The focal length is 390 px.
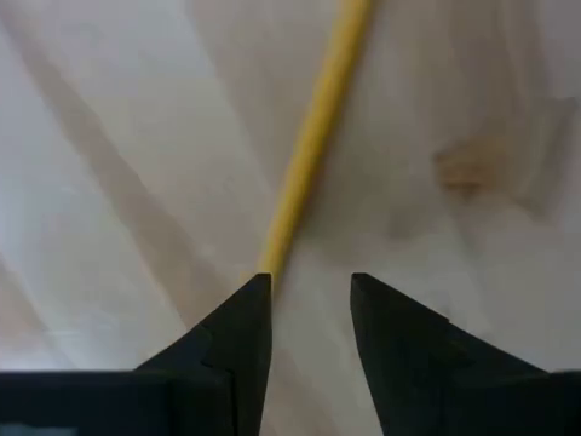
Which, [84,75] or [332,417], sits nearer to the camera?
[84,75]

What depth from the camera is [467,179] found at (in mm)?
111

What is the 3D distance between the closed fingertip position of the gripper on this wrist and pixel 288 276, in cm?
1.0

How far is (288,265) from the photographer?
116 millimetres

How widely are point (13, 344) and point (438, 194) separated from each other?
0.455 ft

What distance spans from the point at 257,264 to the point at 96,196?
0.050 m

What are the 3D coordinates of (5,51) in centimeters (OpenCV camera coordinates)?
(-7.5, -4.4, 9.9)

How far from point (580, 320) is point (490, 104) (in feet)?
0.241

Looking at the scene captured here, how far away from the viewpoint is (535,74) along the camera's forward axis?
0.341 feet

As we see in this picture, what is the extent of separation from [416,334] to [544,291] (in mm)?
74

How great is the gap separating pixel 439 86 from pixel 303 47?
37 millimetres

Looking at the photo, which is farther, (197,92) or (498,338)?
(498,338)

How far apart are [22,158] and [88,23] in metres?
0.041

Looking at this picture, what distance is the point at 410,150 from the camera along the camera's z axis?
108 mm

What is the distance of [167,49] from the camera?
100 mm

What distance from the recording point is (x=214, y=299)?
0.118 m

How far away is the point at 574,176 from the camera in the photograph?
111 mm

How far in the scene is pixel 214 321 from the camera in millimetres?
74

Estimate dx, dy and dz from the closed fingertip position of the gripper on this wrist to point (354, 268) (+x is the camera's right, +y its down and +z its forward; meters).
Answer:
(0.012, -0.005, 0.007)

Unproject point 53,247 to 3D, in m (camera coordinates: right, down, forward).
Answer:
(-0.070, 0.009, 0.113)

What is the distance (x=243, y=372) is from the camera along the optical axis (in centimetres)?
6.3

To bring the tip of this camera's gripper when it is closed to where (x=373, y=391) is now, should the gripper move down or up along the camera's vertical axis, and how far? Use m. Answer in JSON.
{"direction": "down", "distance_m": 0.020}

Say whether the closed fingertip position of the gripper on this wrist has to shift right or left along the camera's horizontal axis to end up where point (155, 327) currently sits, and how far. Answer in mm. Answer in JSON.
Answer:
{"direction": "left", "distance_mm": 48}

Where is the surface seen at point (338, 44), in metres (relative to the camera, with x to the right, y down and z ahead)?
(0.012, -0.045, 0.101)

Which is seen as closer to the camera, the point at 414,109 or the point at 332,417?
the point at 414,109
